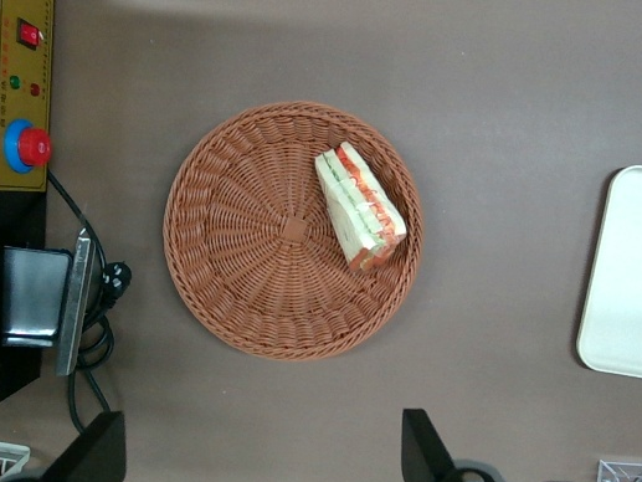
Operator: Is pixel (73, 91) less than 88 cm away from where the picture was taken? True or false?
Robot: True
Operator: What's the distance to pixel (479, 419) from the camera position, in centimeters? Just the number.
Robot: 61.7
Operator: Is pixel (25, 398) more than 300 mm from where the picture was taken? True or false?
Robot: True
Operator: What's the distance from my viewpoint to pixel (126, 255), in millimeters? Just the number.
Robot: 594
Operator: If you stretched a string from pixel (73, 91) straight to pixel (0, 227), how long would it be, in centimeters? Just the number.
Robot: 18.7
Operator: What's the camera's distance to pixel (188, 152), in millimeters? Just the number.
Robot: 584
